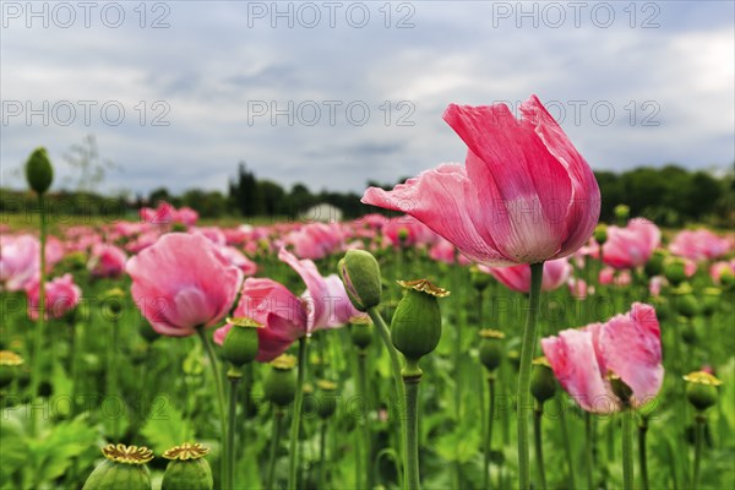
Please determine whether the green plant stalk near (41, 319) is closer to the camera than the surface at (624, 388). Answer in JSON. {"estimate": false}
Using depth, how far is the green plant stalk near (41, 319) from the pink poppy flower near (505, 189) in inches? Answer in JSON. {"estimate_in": 18.7}
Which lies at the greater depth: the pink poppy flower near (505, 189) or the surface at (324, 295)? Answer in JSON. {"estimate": "surface at (324, 295)"}
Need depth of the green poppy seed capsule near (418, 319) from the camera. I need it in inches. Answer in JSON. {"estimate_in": 15.0}
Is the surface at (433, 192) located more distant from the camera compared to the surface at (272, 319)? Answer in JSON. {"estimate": false}
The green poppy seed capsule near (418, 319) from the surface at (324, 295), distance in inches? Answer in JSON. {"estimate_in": 6.8}
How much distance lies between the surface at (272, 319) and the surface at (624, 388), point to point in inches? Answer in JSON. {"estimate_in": 8.6}
